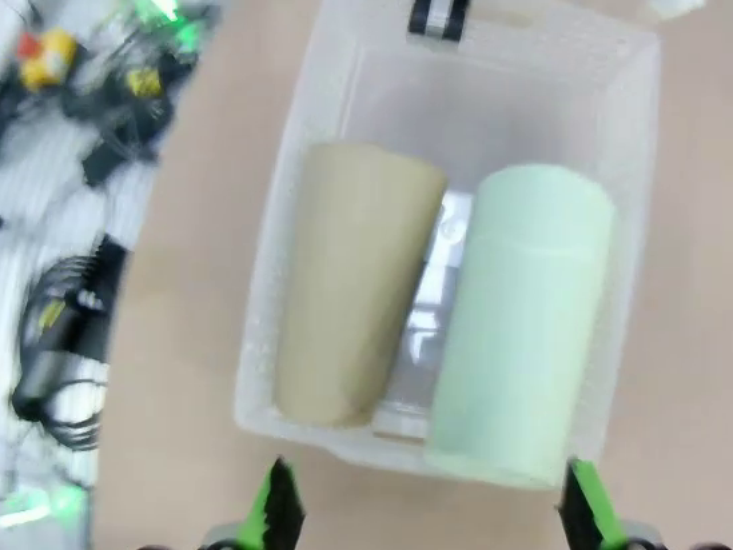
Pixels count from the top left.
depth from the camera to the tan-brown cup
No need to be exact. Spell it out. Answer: Twenty-four centimetres.
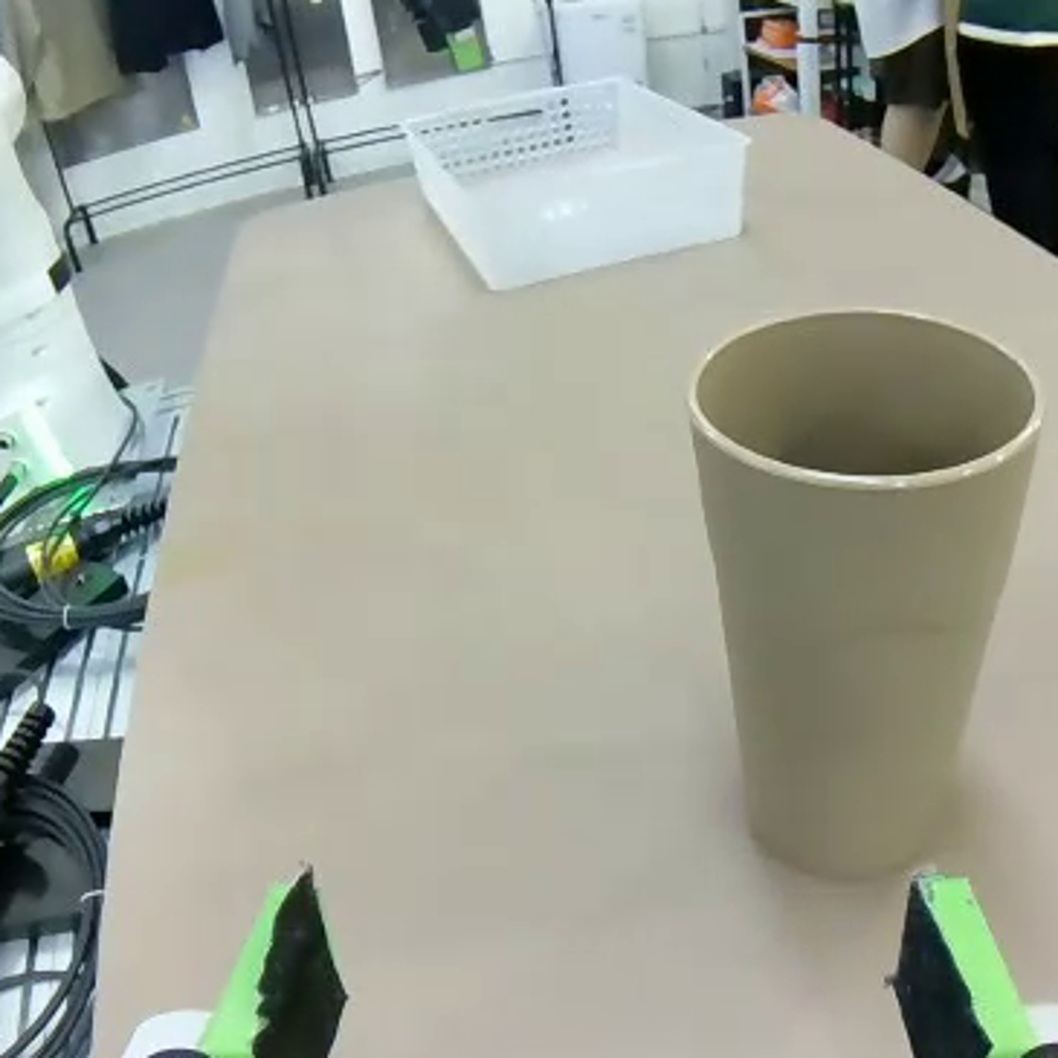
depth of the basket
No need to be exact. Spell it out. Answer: Sixty-seven centimetres.
